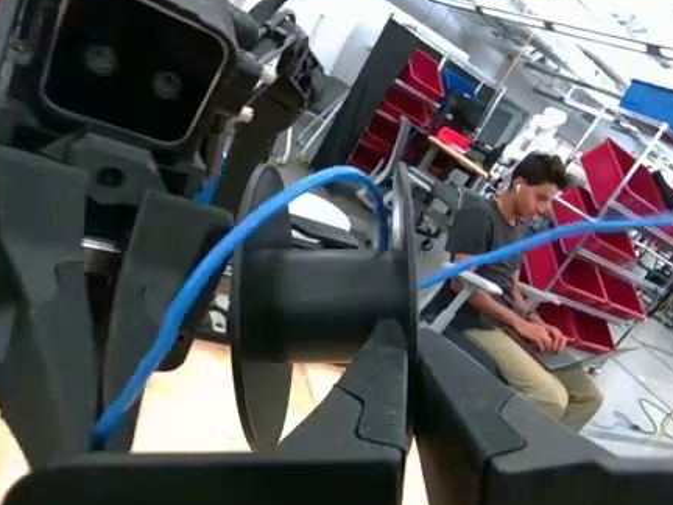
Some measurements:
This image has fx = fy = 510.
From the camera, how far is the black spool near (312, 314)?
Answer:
Close to 121 mm.
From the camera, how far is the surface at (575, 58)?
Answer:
Close to 4958 mm.
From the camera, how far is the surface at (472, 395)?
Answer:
Close to 71 mm.
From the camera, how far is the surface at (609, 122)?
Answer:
Close to 3324 mm.
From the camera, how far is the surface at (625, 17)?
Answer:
Close to 4384 mm.
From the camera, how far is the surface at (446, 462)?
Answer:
Close to 72 mm.
